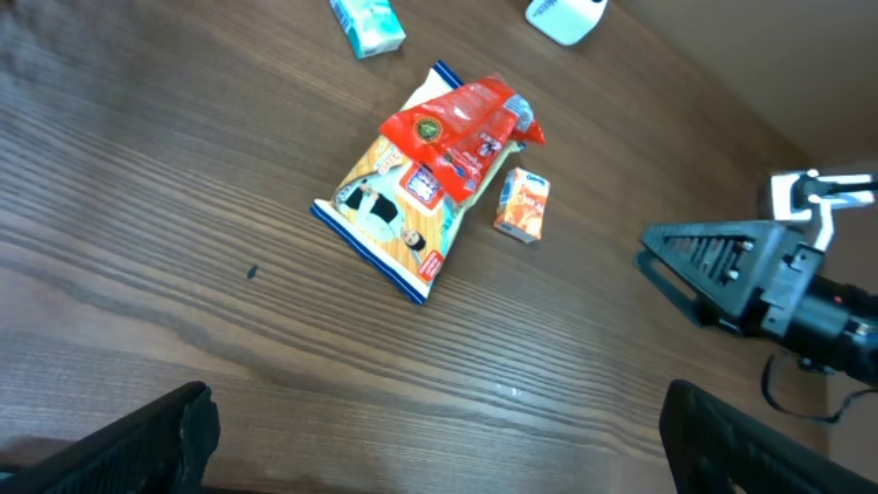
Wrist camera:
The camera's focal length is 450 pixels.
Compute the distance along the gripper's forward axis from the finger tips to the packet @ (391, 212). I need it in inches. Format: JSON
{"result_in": 12.3}

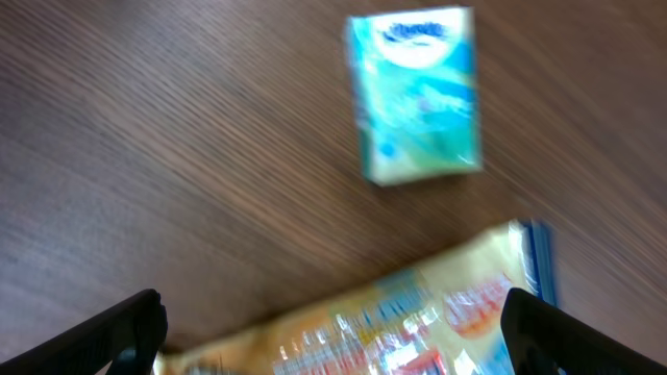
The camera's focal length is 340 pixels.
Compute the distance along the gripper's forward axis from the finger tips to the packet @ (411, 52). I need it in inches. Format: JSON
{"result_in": 3.5}

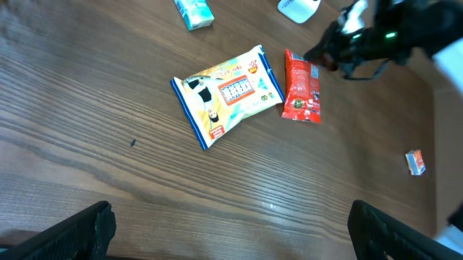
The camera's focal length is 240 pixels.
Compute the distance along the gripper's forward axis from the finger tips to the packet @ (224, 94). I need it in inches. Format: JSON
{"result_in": 13.9}

